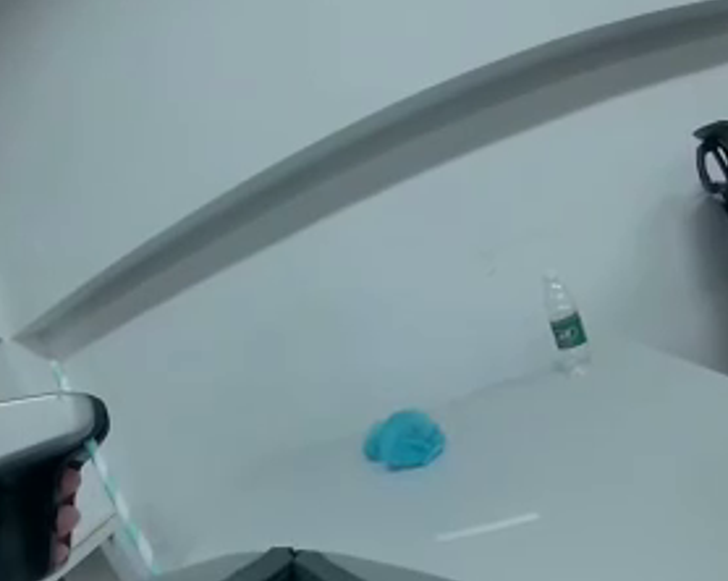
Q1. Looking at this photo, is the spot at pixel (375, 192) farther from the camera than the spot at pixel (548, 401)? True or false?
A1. True

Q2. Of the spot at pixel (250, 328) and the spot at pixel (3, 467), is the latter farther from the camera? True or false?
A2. False

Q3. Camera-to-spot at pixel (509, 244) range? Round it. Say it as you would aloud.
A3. One hundred nine centimetres

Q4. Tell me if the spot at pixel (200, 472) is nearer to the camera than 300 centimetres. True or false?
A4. True

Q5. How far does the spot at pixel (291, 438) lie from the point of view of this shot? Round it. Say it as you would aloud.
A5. One hundred sixteen centimetres

